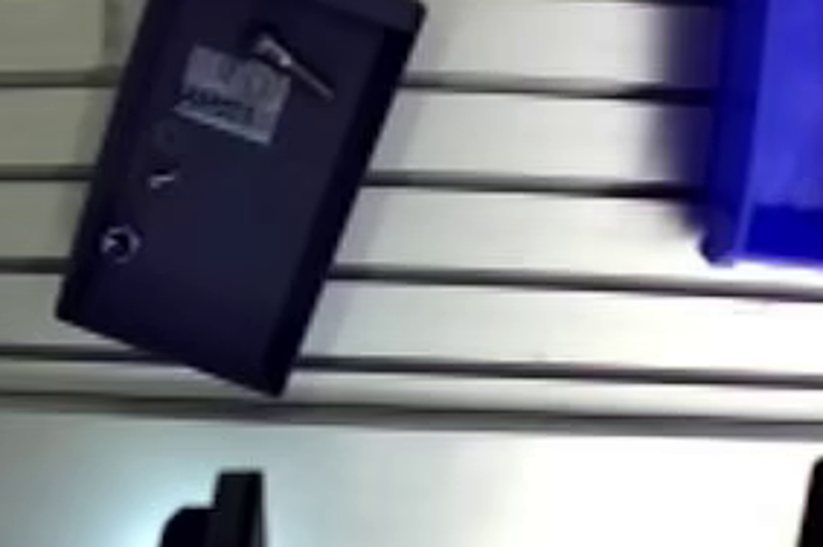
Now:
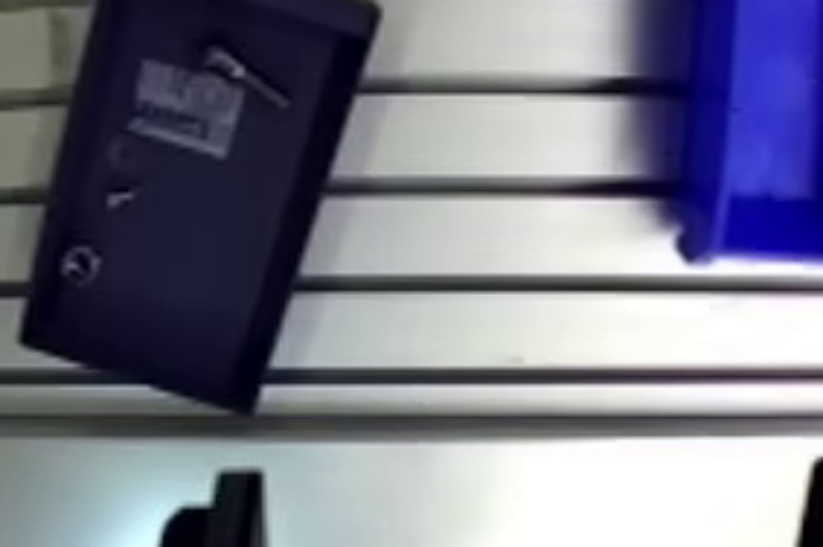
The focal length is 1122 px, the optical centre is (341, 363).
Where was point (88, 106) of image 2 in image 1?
[137, 88]
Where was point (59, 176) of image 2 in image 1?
[105, 155]
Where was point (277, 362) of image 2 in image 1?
[308, 348]
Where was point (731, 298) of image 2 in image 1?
[750, 304]
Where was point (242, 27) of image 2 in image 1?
[292, 18]
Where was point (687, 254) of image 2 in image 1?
[710, 258]
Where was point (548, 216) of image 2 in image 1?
[577, 216]
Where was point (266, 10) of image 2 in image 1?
[314, 3]
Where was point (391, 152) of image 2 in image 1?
[428, 147]
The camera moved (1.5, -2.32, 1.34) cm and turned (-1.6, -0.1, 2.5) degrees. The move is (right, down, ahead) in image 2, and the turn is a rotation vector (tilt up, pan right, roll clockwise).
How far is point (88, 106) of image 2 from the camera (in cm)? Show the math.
Match in image 1: (137, 88)
Lens distortion: too large to triangulate
Depth ~ 51.2 cm
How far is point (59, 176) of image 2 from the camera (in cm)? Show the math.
Match in image 1: (105, 155)
Lens distortion: too large to triangulate
Depth ~ 51.3 cm
